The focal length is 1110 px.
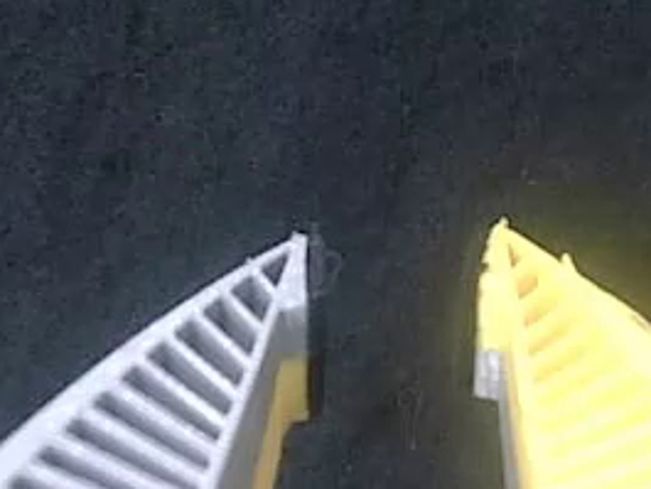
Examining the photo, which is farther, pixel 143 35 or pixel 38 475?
pixel 143 35

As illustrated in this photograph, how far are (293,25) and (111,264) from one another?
0.052 meters

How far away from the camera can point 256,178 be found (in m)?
0.197

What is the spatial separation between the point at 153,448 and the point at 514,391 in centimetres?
3.7

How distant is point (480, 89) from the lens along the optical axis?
0.643ft

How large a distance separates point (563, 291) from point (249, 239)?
81 millimetres

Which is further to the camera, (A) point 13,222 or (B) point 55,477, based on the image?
(A) point 13,222

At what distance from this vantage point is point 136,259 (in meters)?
0.196

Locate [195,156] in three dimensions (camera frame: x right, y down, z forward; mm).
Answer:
(-23, -16, 198)

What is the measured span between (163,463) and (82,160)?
11.5 cm

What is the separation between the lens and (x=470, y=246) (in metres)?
0.191

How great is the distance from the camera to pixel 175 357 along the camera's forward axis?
10.7 centimetres

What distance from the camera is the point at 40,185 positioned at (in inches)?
7.87

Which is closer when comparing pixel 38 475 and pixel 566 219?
pixel 38 475

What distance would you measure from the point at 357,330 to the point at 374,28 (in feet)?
0.178

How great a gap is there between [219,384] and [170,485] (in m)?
0.014

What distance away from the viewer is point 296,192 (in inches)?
7.70

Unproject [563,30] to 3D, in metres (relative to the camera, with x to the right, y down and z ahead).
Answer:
(0.043, -0.038, 0.196)

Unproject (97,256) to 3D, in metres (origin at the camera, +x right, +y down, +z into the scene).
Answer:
(-0.039, 0.002, 0.197)

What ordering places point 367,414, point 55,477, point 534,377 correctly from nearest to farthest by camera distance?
point 55,477 → point 534,377 → point 367,414

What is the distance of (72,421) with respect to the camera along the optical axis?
0.097 metres

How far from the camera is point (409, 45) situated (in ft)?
0.652

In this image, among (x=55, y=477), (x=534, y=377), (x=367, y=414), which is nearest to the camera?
(x=55, y=477)
